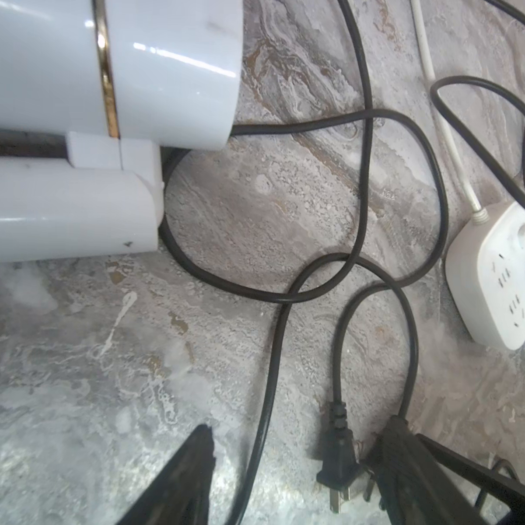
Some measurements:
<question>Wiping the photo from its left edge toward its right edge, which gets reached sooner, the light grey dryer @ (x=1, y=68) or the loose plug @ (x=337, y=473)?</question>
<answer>the light grey dryer</answer>
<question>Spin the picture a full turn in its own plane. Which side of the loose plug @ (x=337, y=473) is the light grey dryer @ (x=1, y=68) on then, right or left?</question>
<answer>left</answer>
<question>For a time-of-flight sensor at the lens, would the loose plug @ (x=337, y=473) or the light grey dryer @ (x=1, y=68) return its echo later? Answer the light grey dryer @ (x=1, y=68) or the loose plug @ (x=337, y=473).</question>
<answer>the loose plug</answer>
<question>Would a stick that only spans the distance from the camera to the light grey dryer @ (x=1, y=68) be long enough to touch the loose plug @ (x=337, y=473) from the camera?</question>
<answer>no</answer>
